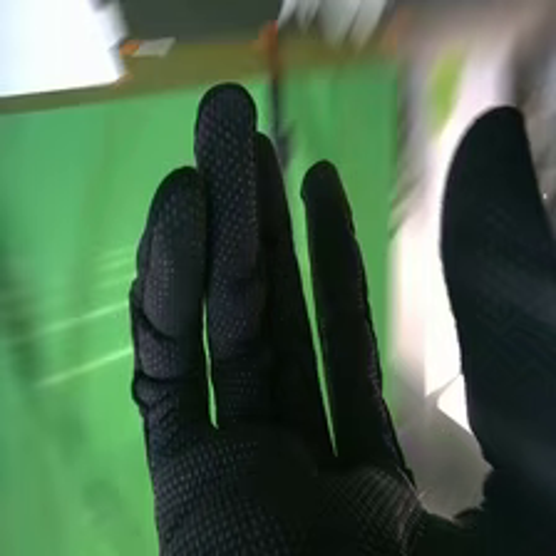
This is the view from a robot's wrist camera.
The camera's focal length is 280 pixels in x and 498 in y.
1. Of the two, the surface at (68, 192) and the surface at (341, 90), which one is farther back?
The surface at (341, 90)
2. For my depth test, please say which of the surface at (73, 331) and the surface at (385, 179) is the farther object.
The surface at (385, 179)
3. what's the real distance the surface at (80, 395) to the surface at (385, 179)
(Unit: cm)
150.9 centimeters
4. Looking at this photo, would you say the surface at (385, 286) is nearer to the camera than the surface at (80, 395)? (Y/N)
N
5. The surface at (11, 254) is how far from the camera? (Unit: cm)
97.9 centimeters
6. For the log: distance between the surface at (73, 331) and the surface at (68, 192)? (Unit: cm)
30.3 centimeters
